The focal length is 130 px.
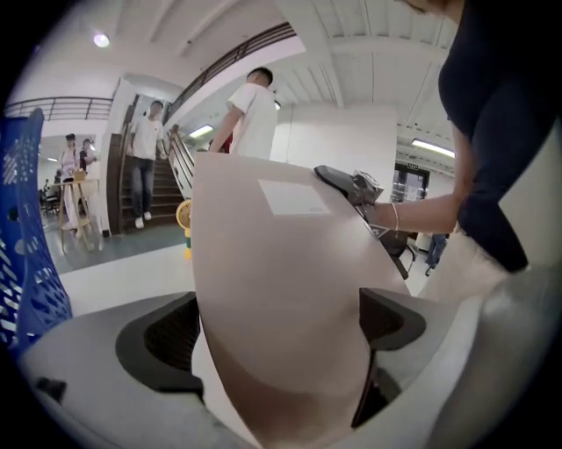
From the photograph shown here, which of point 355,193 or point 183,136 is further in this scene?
point 183,136

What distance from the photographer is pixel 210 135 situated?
3640 millimetres

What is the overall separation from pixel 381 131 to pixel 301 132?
146.2 centimetres

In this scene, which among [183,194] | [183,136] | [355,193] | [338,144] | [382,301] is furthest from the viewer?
[183,136]

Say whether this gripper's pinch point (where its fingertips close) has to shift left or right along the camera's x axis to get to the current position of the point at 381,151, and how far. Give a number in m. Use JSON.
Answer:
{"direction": "right", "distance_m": 1.620}

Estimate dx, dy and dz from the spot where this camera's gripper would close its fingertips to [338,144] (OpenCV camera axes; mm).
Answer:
(992, -1487, 1915)

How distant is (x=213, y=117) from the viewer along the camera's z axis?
2.797m

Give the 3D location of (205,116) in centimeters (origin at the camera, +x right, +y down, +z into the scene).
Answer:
(-206.0, -293.2, 265.7)

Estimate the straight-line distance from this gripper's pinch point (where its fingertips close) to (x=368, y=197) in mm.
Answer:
238

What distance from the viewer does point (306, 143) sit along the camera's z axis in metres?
2.291

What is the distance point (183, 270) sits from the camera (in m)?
0.264

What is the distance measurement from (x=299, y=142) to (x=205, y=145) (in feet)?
11.772

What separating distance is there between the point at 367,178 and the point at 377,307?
0.862 feet

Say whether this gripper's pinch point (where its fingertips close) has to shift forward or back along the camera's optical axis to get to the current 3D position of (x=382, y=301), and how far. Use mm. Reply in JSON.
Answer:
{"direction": "back", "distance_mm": 26}

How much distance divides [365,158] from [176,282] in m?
2.610

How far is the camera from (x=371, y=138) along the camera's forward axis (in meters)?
1.728

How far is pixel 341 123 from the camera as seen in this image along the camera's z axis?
191.3cm

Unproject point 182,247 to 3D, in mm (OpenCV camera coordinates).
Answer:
(-315, 72, 359)

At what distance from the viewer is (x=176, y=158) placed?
2.709m

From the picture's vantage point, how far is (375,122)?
5.345 ft

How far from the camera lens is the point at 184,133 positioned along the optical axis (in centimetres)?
334.4

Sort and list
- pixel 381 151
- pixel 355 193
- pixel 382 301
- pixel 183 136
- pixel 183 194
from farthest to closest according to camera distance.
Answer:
pixel 183 136 > pixel 183 194 > pixel 381 151 > pixel 355 193 > pixel 382 301

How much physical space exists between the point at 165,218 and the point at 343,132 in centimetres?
339.0

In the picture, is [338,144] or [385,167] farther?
[338,144]

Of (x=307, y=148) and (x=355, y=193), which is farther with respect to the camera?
(x=307, y=148)

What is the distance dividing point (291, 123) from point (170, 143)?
330.8 cm

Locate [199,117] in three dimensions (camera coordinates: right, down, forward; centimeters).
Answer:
(-218.9, -289.3, 260.8)
